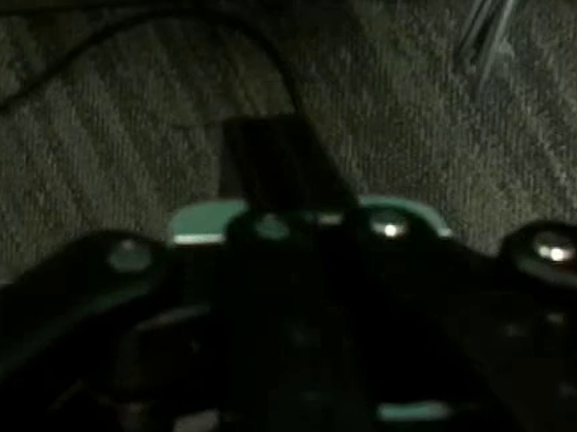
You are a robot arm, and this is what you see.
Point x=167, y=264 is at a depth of 11 centimeters.
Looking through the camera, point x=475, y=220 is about 94 centimeters away.
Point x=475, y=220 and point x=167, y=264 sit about 84 centimeters from each other.
